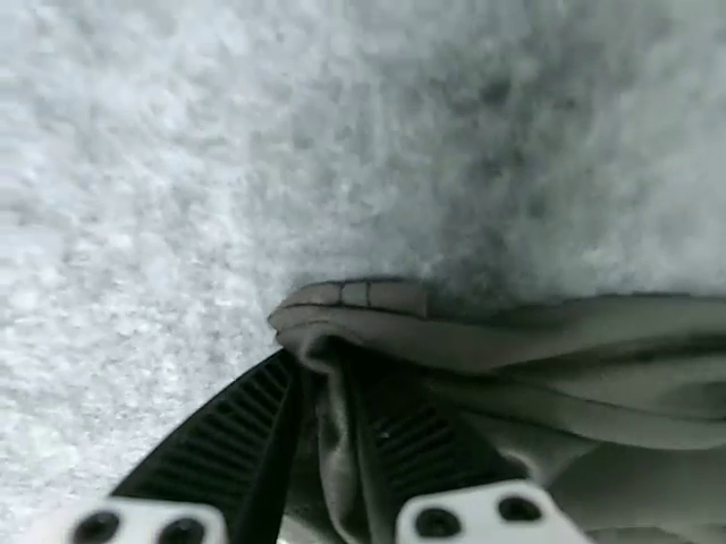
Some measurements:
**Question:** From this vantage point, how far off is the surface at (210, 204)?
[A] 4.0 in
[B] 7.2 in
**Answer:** [A] 4.0 in

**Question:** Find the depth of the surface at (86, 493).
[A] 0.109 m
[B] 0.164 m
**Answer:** [B] 0.164 m

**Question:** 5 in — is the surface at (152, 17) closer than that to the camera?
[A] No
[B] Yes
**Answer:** [B] Yes

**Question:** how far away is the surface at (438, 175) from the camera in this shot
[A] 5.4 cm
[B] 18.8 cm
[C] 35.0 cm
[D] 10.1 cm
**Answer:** [D] 10.1 cm

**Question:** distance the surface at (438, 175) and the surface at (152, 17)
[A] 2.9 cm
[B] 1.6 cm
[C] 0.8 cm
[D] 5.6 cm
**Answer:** [D] 5.6 cm

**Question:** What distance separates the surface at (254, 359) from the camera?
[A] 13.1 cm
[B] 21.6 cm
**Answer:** [A] 13.1 cm

